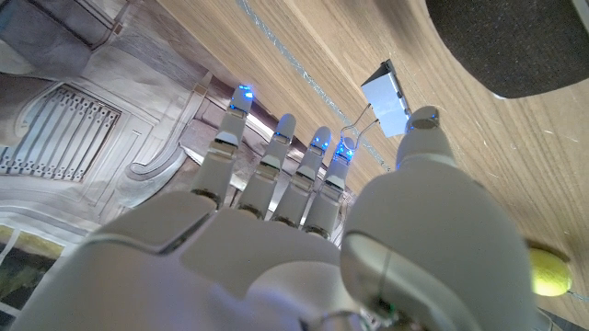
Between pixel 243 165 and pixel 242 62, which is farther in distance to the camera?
pixel 243 165

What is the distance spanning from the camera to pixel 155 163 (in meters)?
0.496

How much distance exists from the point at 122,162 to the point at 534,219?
0.753 meters

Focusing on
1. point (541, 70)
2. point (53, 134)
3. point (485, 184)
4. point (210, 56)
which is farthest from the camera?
point (210, 56)

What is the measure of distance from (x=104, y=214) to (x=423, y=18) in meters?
0.648

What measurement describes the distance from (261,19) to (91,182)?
487 millimetres

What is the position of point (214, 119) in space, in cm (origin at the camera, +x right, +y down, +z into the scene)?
(-21.0, -12.3, 52.0)

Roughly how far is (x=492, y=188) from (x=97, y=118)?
68.8 cm

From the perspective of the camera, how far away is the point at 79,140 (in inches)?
15.54

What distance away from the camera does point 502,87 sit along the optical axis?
15.3 cm

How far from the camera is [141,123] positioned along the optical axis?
0.437 m

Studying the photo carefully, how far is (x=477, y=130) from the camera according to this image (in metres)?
0.235

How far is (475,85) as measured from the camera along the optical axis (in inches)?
7.75

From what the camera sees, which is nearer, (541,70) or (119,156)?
(541,70)

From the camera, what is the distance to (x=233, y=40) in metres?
0.394

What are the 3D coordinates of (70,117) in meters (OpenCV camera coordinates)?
(-0.422, -0.095, 0.382)

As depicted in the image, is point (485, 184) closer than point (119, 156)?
Yes

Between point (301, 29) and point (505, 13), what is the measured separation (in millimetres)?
211

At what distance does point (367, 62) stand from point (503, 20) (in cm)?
13.8

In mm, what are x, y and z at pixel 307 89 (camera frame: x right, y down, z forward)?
(18, -141, 377)

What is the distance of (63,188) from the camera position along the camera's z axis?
1.423 feet

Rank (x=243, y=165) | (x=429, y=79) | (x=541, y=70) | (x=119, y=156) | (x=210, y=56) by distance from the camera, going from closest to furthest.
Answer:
1. (x=541, y=70)
2. (x=429, y=79)
3. (x=119, y=156)
4. (x=210, y=56)
5. (x=243, y=165)

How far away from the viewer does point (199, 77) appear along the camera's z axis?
486mm
